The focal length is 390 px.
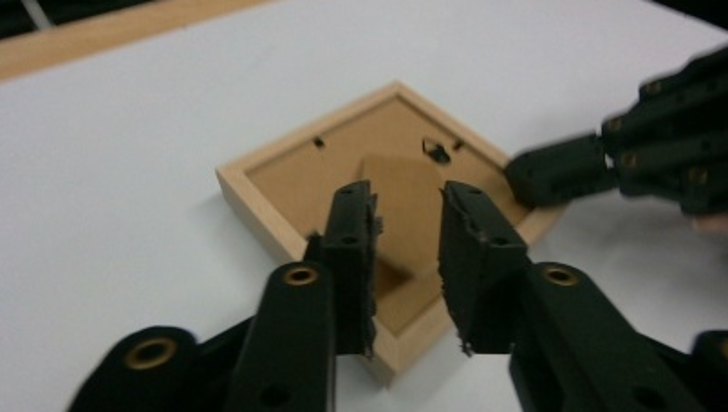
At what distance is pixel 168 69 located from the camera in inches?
11.04

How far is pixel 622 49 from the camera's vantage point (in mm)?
339

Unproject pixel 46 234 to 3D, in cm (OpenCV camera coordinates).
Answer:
(-15.5, 1.4, 19.3)

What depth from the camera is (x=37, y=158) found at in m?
0.222

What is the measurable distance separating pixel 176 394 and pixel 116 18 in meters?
0.412

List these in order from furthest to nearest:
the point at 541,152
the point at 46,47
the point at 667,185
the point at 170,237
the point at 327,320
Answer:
1. the point at 46,47
2. the point at 170,237
3. the point at 541,152
4. the point at 667,185
5. the point at 327,320

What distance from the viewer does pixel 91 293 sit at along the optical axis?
0.175 m

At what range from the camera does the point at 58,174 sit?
216 mm

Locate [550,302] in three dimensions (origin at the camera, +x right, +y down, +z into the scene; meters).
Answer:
(0.030, 0.016, 0.063)

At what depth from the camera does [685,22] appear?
1.246 ft

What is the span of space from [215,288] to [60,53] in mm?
278

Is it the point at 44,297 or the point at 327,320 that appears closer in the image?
the point at 327,320

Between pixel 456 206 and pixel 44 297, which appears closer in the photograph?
pixel 456 206

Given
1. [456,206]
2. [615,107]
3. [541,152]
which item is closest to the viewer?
[456,206]

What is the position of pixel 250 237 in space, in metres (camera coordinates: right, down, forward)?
(-0.057, 0.016, 0.198)

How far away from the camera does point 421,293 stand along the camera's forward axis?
0.503 ft

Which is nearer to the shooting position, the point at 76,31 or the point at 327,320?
the point at 327,320

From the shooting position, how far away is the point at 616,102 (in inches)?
11.38

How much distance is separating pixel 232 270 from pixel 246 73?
6.33 inches

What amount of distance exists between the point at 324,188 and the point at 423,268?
6.0 centimetres

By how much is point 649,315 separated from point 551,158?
3.69 inches

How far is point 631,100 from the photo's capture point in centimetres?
29.2

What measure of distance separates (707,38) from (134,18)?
1.753 ft
